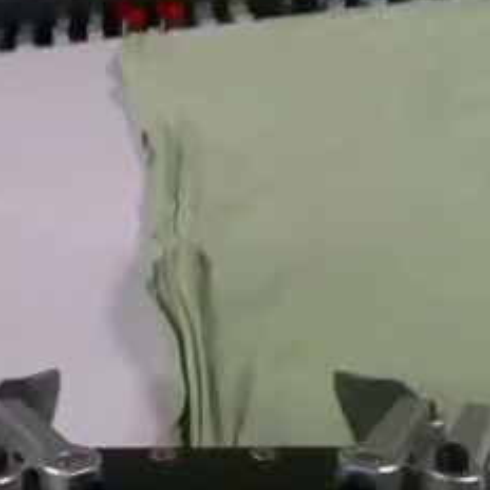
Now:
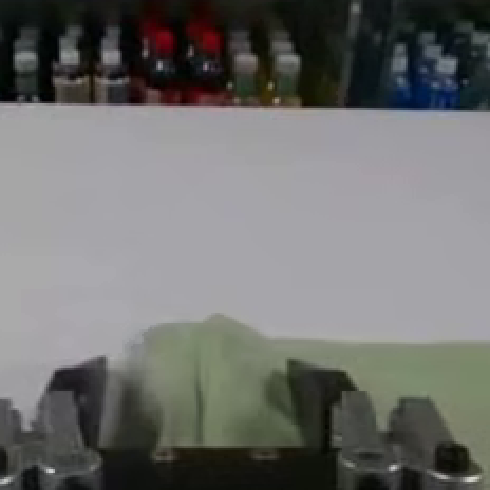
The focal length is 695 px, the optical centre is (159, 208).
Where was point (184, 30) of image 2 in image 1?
[154, 7]
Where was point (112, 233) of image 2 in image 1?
[78, 104]
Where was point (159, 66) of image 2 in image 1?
hidden
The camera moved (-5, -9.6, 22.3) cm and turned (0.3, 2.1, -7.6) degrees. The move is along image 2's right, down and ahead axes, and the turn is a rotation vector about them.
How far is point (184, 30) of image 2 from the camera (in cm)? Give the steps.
In image 1: (154, 7)
Lens distortion: small
With the camera's turn undone = (154, 7) rotated by (-0.3, -2.1, 7.6) degrees = (155, 10)
Disparity in x = 155 - 184 = -29 px
Pixels from centre = 155 - 159 = -4 px
Depth = (focal length · move right - pixels from centre · move ahead) / disparity = (695 · (-5) - (-4) · 22.3) / (-29) = (-3475 - (-89.2)) / (-29) = -3385.8 / (-29) = 116.8 cm
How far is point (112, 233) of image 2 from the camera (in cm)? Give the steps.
In image 1: (78, 104)
Lens distortion: small
With the camera's turn undone = (78, 104) rotated by (-0.3, -2.1, 7.6) degrees = (67, 96)
Disparity in y = 96 - 233 = -137 px
Pixels from centre = 96 - 208 = -112 px
Depth = (focal length · move down - pixels from centre · move ahead) / disparity = (695 · (-9.6) - (-112) · 22.3) / (-137) = (-6672 - (-2497.6)) / (-137) = -4174.4 / (-137) = 30.5 cm
